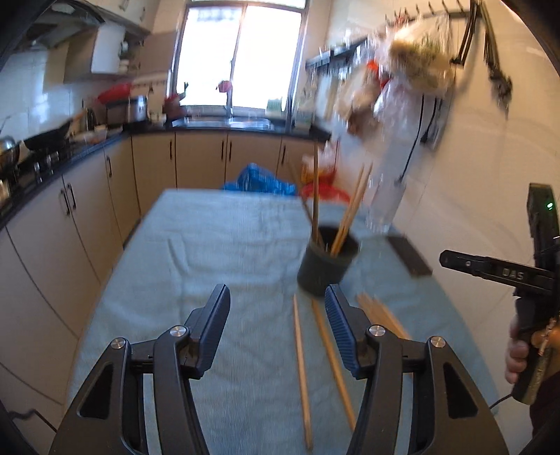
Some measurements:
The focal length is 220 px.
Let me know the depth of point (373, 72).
The distance from the camera to point (373, 72) comes out to 652 mm.
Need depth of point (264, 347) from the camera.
Point (264, 347) appears at a camera distance of 260 mm.
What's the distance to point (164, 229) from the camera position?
Seen from the camera, point (164, 229) lies at a depth of 423 mm.
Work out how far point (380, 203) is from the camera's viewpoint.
Point (380, 203) lies at roughly 549 mm from the camera.
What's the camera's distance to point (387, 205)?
The photo places point (387, 205) at a depth of 541 mm.
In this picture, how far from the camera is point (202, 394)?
The camera sees point (202, 394) at a depth of 188 mm.
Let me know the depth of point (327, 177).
The distance between the lens and point (327, 177) is 1318 mm.
